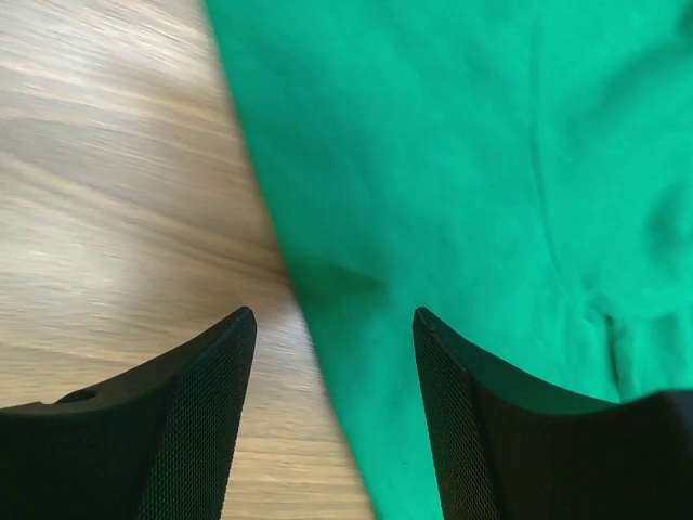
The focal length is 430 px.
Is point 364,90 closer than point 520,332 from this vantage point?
Yes

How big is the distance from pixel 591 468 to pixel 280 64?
0.127m

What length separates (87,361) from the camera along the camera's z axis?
147 mm

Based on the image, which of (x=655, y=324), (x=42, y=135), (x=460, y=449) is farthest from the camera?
(x=655, y=324)

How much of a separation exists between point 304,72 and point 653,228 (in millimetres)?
166

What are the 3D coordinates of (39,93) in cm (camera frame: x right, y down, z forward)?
(-8.8, -4.9, 11.9)

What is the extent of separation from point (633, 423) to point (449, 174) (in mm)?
132

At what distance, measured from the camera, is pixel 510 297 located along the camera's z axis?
0.597 ft

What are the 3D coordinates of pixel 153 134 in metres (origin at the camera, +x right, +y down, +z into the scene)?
(-0.061, -0.040, 0.131)

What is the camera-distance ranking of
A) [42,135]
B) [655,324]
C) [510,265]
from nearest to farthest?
[42,135]
[510,265]
[655,324]

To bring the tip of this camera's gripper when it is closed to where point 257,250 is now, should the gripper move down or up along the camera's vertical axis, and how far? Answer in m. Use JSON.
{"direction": "up", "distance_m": 0.024}

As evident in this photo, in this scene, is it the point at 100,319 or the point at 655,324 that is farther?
the point at 655,324

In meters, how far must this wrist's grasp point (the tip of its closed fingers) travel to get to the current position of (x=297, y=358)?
0.031

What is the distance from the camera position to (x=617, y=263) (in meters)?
0.188

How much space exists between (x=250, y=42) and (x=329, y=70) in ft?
0.082

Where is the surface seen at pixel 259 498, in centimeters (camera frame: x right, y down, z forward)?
(-4.0, 10.4, 18.7)

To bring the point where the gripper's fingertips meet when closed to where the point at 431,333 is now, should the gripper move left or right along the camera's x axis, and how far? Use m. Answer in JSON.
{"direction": "right", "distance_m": 0.029}

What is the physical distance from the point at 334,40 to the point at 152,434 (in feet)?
0.387

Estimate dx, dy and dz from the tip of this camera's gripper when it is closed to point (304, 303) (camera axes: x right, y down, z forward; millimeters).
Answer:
(-11, -4, 13)

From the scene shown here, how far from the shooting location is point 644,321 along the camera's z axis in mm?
207

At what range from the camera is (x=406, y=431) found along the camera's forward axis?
19.0 centimetres

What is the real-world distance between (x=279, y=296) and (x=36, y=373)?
86 mm

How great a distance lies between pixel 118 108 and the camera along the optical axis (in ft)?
0.413

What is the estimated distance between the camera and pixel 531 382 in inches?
3.28

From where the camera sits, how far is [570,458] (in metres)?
0.047

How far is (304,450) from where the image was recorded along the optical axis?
0.609 ft
